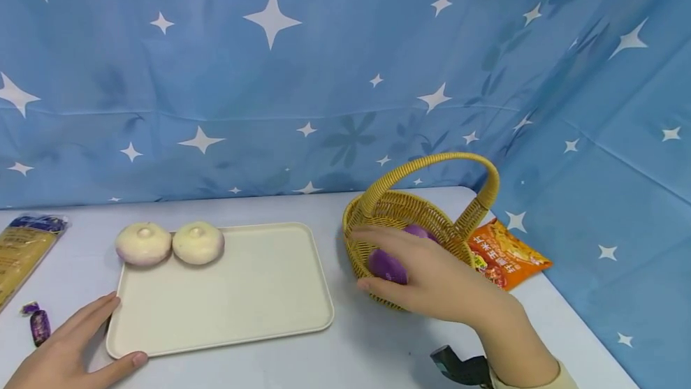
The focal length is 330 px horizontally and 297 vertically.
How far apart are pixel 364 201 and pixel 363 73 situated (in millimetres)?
200

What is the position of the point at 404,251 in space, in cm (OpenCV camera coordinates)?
(6.3, 6.9, 36.3)

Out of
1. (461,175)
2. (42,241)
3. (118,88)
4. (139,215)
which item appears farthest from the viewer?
(461,175)

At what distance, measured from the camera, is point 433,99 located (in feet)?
1.839

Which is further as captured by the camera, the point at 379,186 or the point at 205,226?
the point at 205,226

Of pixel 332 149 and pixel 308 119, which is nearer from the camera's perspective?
pixel 308 119

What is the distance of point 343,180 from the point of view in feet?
2.175

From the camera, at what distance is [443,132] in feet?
2.099

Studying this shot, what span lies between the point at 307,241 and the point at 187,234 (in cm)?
19.9

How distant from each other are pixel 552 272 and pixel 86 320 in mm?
730

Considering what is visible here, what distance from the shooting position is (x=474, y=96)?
0.589 meters

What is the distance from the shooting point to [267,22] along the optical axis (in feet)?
1.220

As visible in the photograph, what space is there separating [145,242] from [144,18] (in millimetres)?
321

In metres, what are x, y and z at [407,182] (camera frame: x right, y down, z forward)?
(0.138, -0.029, 0.752)

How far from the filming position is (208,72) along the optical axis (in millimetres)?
403

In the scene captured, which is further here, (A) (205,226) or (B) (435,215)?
(B) (435,215)

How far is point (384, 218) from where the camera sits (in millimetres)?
660

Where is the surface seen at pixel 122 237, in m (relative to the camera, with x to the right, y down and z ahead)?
(-0.327, 0.071, 0.451)

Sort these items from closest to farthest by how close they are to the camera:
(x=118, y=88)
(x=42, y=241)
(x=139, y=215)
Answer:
(x=118, y=88) → (x=42, y=241) → (x=139, y=215)

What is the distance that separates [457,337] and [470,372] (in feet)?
0.476

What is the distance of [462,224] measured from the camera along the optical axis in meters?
0.566

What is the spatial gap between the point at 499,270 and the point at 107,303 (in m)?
0.610

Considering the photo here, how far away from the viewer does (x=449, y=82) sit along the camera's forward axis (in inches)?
21.48
